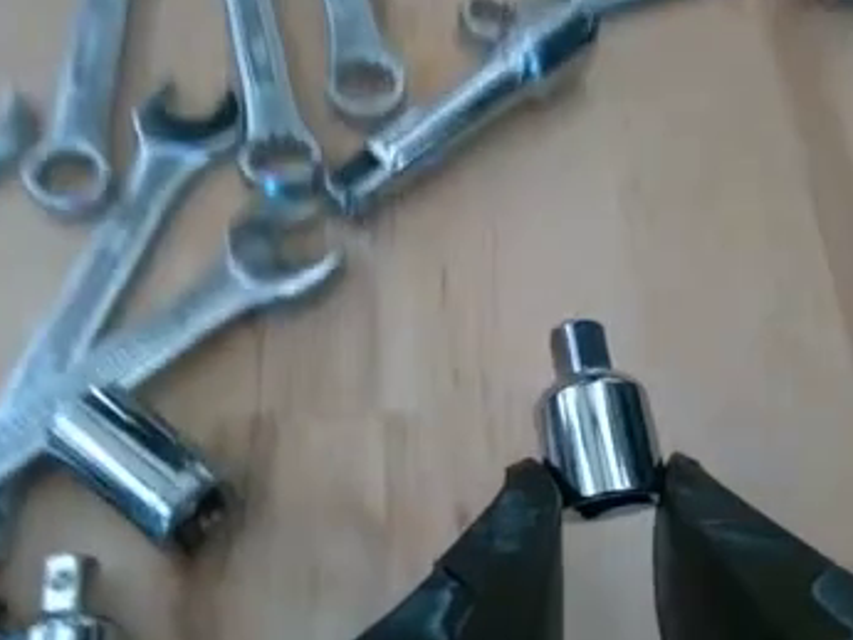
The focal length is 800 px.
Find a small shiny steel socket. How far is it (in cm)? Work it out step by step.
Position in the image: (594, 436)
Edges: (568, 322), (615, 509)
Size in pixels = sqrt((615 - 568)**2 + (509 - 322)**2) = 193 px
Physical size ~ 2.6 cm
Depth = focal length * physical size / size in pixels = 800 * 2.6 / 193 = 10.8 cm
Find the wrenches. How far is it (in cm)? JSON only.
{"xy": [152, 156], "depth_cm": 16.1}
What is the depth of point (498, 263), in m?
0.162
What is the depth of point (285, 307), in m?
0.152
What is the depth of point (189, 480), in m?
0.124
